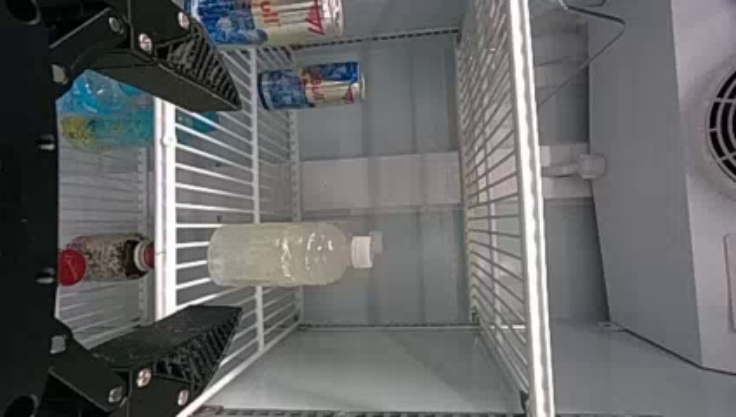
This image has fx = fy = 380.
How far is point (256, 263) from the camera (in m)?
0.337
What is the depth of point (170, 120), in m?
0.303
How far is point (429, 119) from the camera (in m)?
0.629
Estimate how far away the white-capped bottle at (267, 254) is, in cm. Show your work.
Real span: about 14.8 cm
Endpoints: (209, 254), (372, 254)
Apparent span = 372 - 209 = 163 px
Distance = focal length * real span / apparent span = 380 * 14.8 / 163 = 34.5 cm
